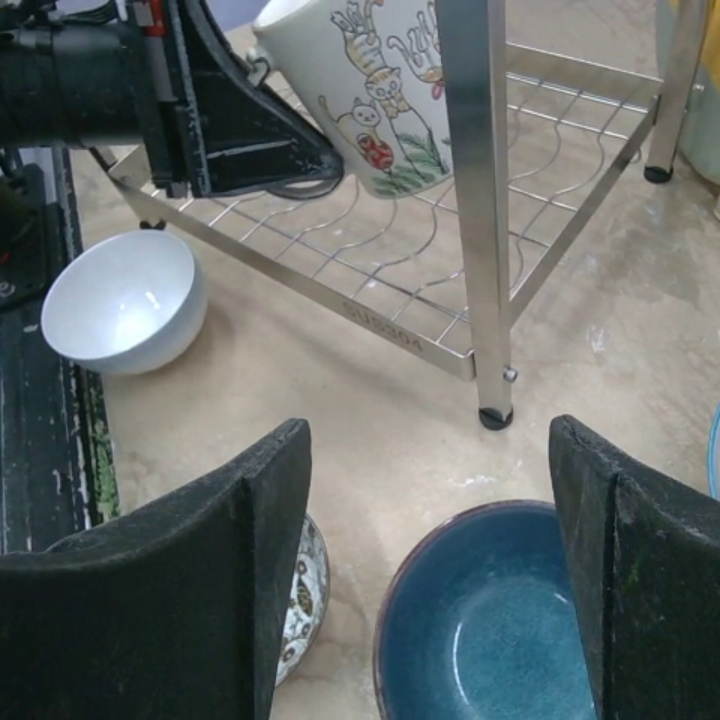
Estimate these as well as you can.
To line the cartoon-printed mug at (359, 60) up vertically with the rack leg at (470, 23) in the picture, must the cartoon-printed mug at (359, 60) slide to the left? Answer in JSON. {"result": "no"}
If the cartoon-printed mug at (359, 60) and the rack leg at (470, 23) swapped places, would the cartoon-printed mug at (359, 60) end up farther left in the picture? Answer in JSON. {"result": "no"}
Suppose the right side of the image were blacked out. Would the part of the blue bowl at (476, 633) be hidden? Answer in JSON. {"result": "yes"}
